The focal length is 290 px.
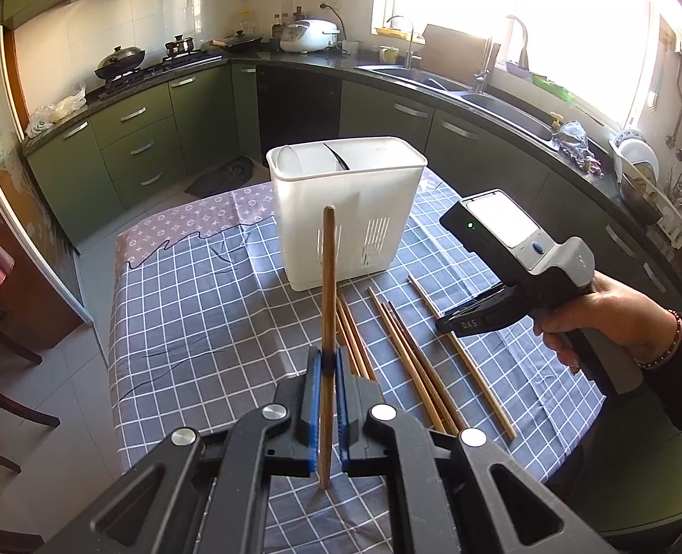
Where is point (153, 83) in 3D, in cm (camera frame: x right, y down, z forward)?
(-95.0, -102.4, 100.7)

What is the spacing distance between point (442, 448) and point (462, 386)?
9.39 inches

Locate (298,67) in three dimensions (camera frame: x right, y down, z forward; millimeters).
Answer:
(-171, -911, 1005)

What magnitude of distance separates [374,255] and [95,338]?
1325mm

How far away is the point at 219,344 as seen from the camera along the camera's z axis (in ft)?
0.939

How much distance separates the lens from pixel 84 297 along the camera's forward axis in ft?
3.367

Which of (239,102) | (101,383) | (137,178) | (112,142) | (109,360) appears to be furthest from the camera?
(239,102)

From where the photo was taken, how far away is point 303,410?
0.264 feet

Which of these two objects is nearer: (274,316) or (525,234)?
(525,234)

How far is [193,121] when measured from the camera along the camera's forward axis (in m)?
1.363

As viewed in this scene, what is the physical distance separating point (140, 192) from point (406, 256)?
1.690m

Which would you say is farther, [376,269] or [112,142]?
[112,142]

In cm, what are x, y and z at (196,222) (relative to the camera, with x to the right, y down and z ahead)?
(-22.4, -8.7, 40.5)

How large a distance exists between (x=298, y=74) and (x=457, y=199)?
1.005m

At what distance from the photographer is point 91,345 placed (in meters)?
0.911

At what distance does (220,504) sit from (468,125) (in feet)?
3.104

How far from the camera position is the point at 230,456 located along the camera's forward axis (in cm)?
5.7

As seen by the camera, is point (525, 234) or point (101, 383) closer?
point (525, 234)

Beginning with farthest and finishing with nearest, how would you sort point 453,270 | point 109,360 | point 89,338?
point 89,338 > point 453,270 > point 109,360

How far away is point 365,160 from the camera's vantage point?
28.6cm

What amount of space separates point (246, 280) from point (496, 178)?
792mm

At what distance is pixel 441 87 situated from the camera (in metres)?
0.900

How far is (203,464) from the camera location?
5.9 cm
